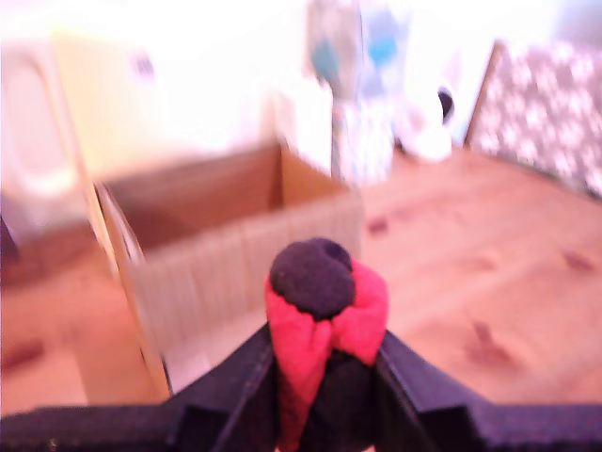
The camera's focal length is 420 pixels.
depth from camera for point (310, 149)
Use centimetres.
It's 59.9 centimetres away.

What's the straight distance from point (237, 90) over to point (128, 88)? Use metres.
Best guess: 0.265 metres.

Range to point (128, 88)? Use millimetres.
Close to 354 millimetres.

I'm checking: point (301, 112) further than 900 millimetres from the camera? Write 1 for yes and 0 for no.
0

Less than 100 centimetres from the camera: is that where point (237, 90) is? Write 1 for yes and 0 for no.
1

